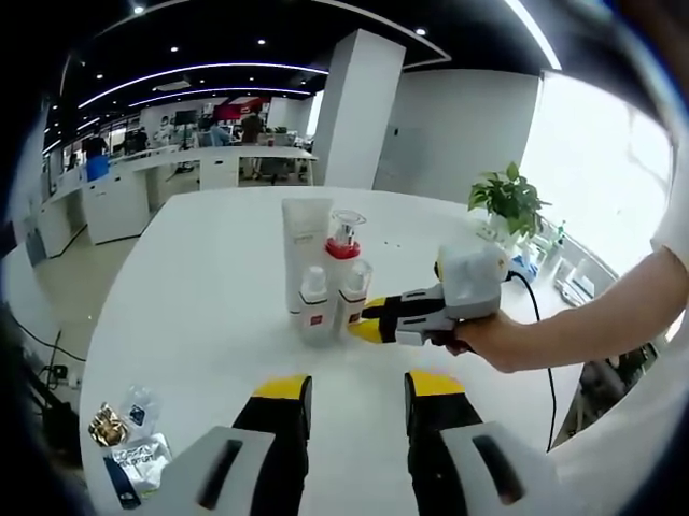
**Question:** Report the depth value at the spot at column 262, row 97. Measure in m. Answer in JSON.
**Answer:** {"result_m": 4.175}

**Question:** Camera distance of the spot at column 354, row 116? Measure in m. Answer in JSON.
**Answer:** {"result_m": 2.153}

**Question:** In terms of depth, which comes first from the camera: the spot at column 265, row 290 or the spot at column 196, row 346? Answer in JSON.
**Answer:** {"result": "spot at column 196, row 346"}

**Question:** depth of the spot at column 174, row 206
Measure in m. Answer in JSON.
**Answer:** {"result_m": 0.588}

